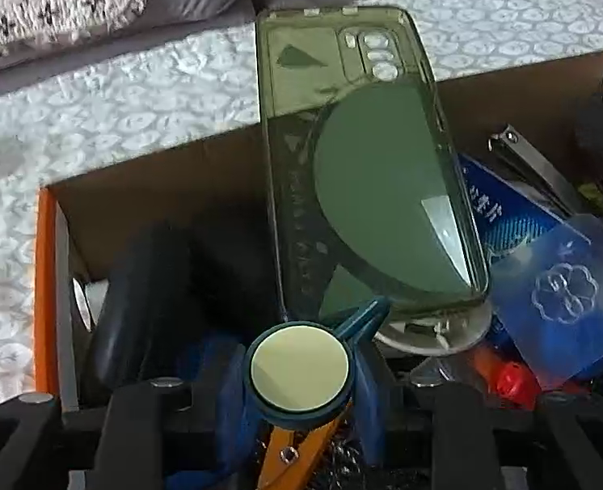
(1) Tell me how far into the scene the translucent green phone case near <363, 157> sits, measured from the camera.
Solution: around 242mm
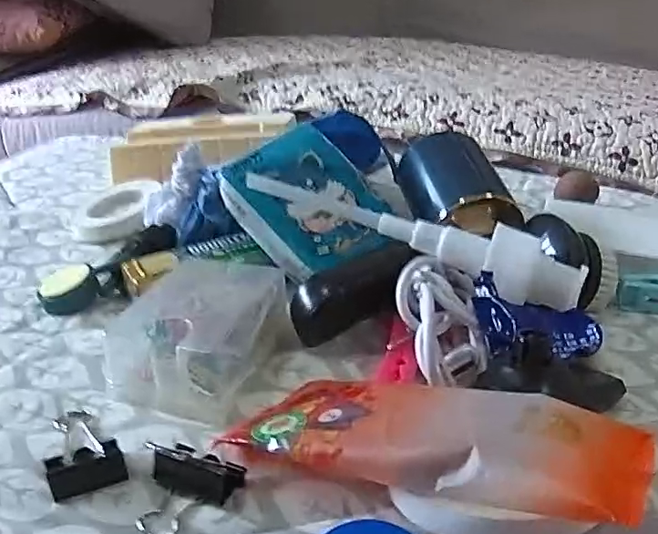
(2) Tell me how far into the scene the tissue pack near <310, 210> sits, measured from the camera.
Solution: around 292mm
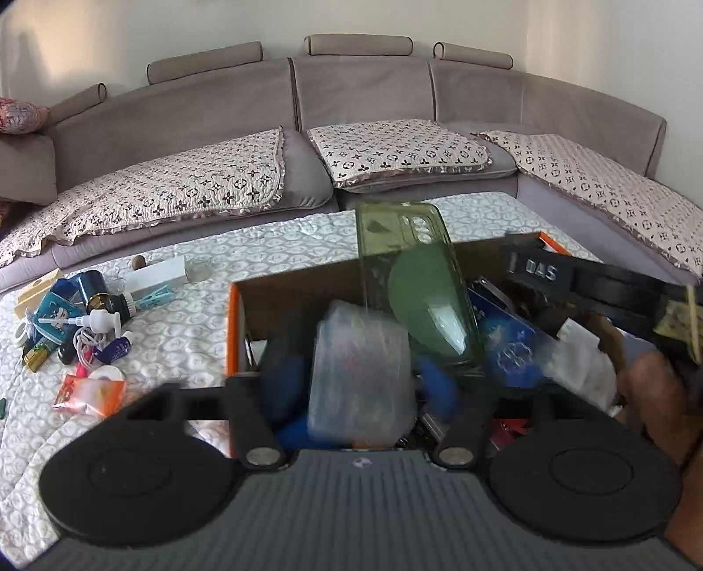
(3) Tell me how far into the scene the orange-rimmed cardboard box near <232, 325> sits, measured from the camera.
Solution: around 203mm
